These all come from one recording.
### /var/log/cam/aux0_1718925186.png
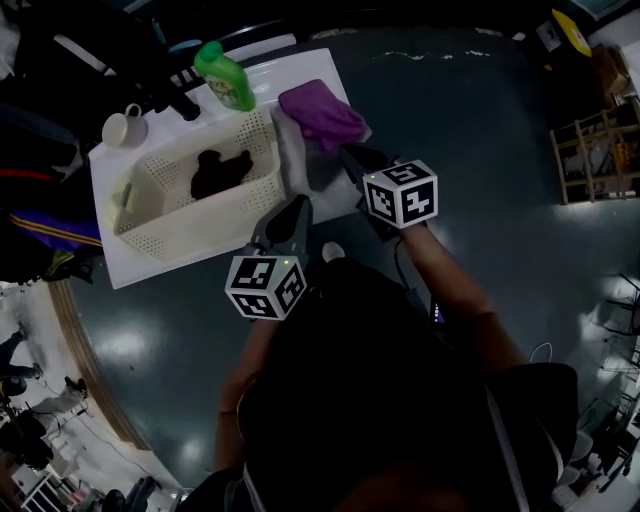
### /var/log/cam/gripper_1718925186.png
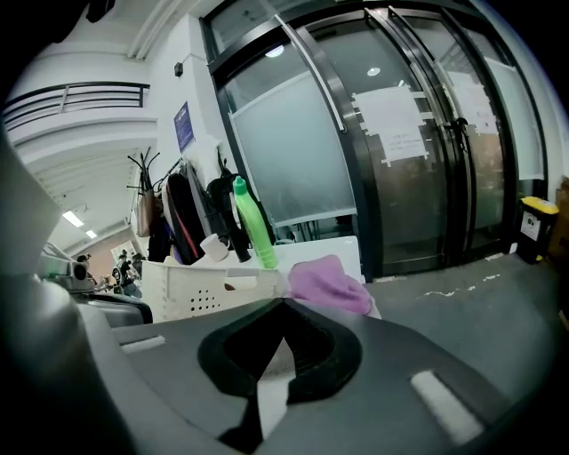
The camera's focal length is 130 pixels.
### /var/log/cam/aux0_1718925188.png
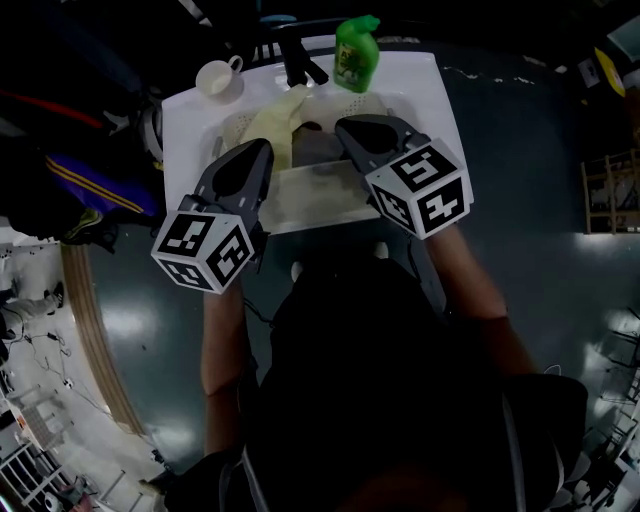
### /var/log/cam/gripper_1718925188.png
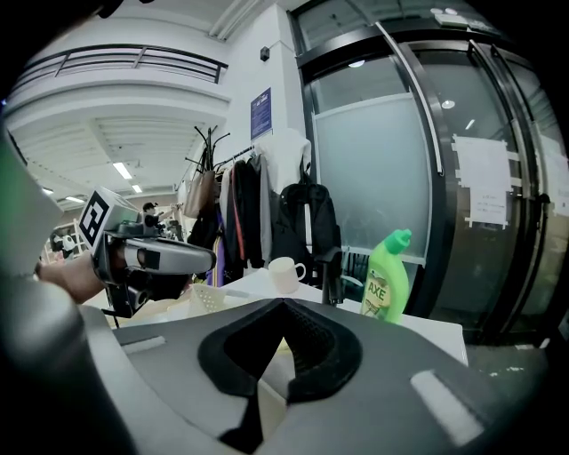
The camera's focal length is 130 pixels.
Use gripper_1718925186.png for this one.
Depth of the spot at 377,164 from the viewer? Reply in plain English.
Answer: The distance between the lens and the spot at 377,164 is 805 millimeters.
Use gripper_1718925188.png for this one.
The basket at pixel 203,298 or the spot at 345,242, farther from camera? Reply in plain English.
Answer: Depth comparison of the basket at pixel 203,298 and the spot at 345,242: the farther is the spot at 345,242.
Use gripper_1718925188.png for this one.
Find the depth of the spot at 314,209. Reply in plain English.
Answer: From the look of it, the spot at 314,209 is 629 millimeters from the camera.
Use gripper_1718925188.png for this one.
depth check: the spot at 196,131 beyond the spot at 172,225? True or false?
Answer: False.
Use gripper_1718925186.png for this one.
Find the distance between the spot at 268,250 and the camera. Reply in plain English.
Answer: The camera sees the spot at 268,250 at a depth of 331 millimeters.
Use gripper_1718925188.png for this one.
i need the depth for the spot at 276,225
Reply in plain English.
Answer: The camera sees the spot at 276,225 at a depth of 617 millimeters.
